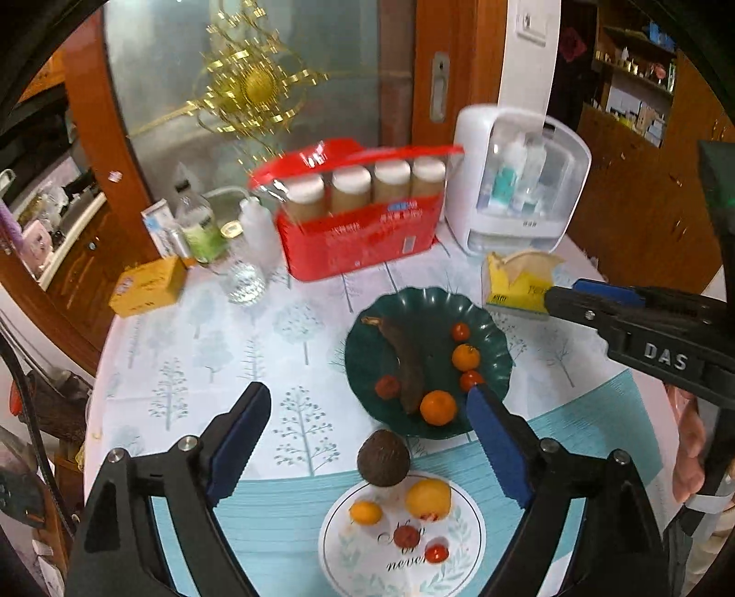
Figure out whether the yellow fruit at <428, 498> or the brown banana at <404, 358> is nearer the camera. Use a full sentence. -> In the depth comparison of the brown banana at <404, 358> and the yellow fruit at <428, 498>, the closer one is the yellow fruit.
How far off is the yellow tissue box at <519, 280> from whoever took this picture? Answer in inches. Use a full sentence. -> The yellow tissue box at <519, 280> sits 16.4 inches from the camera.
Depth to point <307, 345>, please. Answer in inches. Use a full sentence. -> Relative to the camera, point <307, 345> sits at a depth of 16.8 inches.
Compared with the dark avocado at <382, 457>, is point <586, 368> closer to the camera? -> no
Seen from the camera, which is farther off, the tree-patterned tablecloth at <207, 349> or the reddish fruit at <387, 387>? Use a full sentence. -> Looking at the tree-patterned tablecloth at <207, 349> and the reddish fruit at <387, 387>, the one further back is the tree-patterned tablecloth.
